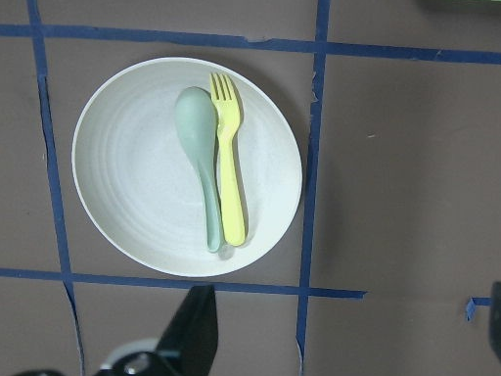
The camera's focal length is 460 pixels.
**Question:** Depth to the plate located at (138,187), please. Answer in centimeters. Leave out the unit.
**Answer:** 42.3

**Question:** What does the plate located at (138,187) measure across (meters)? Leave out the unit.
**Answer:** 0.198

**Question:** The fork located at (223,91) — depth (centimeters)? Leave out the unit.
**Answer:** 38.5

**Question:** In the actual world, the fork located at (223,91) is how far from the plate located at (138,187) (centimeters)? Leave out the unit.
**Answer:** 12.4

